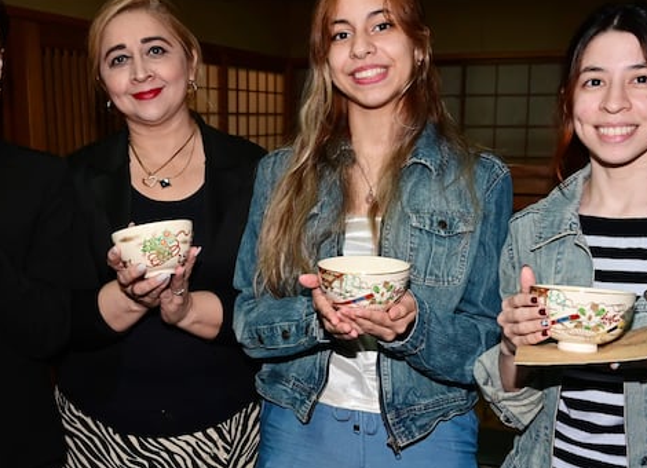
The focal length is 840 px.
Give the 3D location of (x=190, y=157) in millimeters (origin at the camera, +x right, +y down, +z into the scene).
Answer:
(-302, -172, 1915)

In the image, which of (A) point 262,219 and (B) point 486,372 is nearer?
(B) point 486,372

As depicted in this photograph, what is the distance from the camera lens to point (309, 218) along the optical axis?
63.5 inches

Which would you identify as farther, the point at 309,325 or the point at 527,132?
the point at 527,132

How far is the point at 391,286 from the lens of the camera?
1.29 meters

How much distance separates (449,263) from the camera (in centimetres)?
157

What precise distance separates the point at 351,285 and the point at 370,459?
15.7 inches

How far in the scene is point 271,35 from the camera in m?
7.80

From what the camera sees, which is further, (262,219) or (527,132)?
(527,132)

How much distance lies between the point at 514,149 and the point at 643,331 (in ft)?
22.9

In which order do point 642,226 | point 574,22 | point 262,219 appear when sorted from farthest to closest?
1. point 574,22
2. point 262,219
3. point 642,226

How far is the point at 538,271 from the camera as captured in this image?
145 cm

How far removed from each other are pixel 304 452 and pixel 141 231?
1.67 feet

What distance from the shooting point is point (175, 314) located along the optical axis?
1627 mm

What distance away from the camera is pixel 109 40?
1.85 m

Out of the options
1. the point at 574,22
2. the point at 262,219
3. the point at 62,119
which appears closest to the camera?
the point at 262,219

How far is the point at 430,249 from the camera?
5.16 feet

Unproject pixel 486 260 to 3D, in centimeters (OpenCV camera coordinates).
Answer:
(30, 5, 156)

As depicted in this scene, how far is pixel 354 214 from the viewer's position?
64.3 inches

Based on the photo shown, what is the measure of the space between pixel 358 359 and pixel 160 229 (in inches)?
17.3

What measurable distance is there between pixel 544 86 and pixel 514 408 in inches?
266

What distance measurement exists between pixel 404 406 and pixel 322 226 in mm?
373

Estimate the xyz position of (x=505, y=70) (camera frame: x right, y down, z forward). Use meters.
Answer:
(1.65, -1.48, 7.83)
